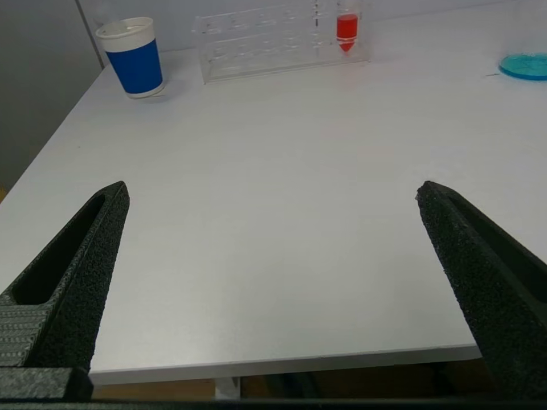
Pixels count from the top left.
Which is nearer to us in this shot, the spot at pixel <361, 104> or the spot at pixel <8, 82>?
Options: the spot at pixel <8, 82> | the spot at pixel <361, 104>
the spot at pixel <361, 104>
Is the distance from the camera to the spot at pixel <310, 303> greater than the distance to the spot at pixel <219, 77>?
Options: No | Yes
No
What's the camera depth reading for the spot at pixel <487, 205>?
Options: 177 mm | 296 mm | 106 mm | 495 mm
296 mm
Could you work out the distance between the spot at pixel <361, 104> and the spot at pixel <469, 290>?
Options: 372 mm | 259 mm
372 mm
need distance the spot at pixel <310, 303> to the spot at pixel <8, 82>
Options: 835 mm | 1818 mm
835 mm
Camera distance of the spot at pixel <469, 290>?
Options: 97 mm | 46 mm
97 mm
I'd like the distance from the camera to the spot at pixel <357, 113>.
Options: 193 mm | 422 mm | 285 mm
422 mm
Give me the direct distance from the spot at pixel <487, 205> to the spot at pixel <357, 113>.
Options: 178 mm | 107 mm
178 mm
